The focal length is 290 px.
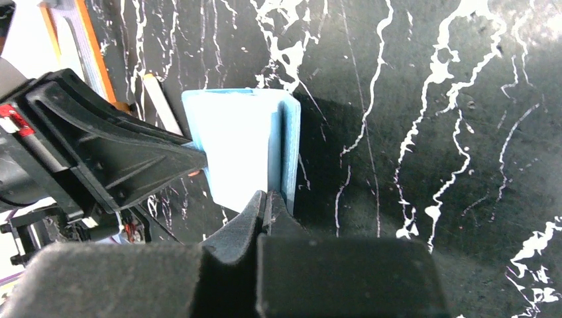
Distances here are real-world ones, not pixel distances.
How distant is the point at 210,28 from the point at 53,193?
167 mm

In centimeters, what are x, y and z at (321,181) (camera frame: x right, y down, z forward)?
(2.6, 1.3, 19.2)

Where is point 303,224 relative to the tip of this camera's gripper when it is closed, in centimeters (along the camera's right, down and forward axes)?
(2.4, 2.8, 6.2)

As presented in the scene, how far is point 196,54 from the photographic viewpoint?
254mm

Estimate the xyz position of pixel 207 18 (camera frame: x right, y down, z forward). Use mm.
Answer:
(-61, -117, 233)

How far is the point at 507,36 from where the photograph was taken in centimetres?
11.2

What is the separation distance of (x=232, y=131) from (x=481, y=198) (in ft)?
0.472

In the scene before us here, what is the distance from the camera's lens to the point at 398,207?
0.522 ft

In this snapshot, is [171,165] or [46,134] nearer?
[46,134]

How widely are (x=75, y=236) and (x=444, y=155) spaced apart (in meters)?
0.501

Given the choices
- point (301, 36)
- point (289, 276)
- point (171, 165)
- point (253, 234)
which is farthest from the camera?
point (171, 165)

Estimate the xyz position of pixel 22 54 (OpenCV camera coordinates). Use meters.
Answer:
(-0.520, -0.215, 0.570)

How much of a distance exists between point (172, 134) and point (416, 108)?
0.603 feet

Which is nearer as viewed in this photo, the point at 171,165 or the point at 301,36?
the point at 301,36

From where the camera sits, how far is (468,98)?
0.412ft

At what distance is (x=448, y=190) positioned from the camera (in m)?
0.140

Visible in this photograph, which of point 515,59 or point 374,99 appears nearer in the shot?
point 515,59

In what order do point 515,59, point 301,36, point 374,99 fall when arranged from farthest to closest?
point 301,36 > point 374,99 > point 515,59

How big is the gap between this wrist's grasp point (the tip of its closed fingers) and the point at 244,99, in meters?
0.064

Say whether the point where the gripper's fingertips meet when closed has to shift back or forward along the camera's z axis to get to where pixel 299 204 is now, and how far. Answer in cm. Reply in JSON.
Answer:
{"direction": "forward", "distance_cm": 6.0}

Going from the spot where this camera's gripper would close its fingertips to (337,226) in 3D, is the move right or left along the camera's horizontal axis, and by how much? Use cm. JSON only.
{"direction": "right", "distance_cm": 4.5}

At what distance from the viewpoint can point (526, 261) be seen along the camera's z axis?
12.5 centimetres

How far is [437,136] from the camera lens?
0.137 metres

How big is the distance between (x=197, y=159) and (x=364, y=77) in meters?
0.143

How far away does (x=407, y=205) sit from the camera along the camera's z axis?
15.5 centimetres

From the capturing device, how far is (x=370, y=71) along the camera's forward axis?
153 millimetres

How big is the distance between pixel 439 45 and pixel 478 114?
0.035m
